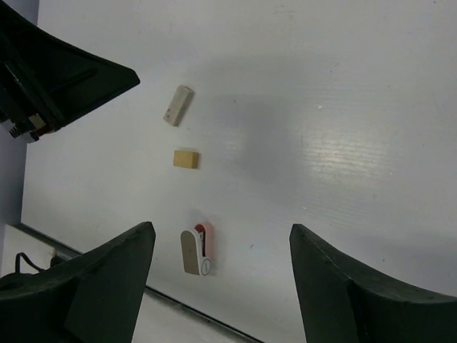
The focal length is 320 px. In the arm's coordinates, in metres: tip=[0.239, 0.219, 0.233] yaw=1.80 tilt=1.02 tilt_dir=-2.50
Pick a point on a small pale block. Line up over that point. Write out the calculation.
Small pale block: pixel (183, 95)
Spot straight below the gripper: (341, 213)
Gap right in the image ~ -0.204 m
Gap up in the image ~ 0.154 m
Image right, in the arm's axes = (cos(yaw), sin(yaw)) = (cos(1.80), sin(1.80)) = (-0.227, 0.974)
Image up, in the arm's axes = (-sin(yaw), cos(yaw)) = (-0.974, -0.227)
Move = gap right * image right + gap up * image up = -0.204 * (-0.227, 0.974) + 0.154 * (-0.974, -0.227) = (-0.104, -0.234) m
Target = tip + move = (0.239, 0.219) + (-0.104, -0.234) = (0.135, -0.015) m
Distance to move = sqrt((-0.104)**2 + (-0.234)**2) = 0.256 m
Lined up before the move (within 0.02 m)? 0.256 >= 0.02, so no
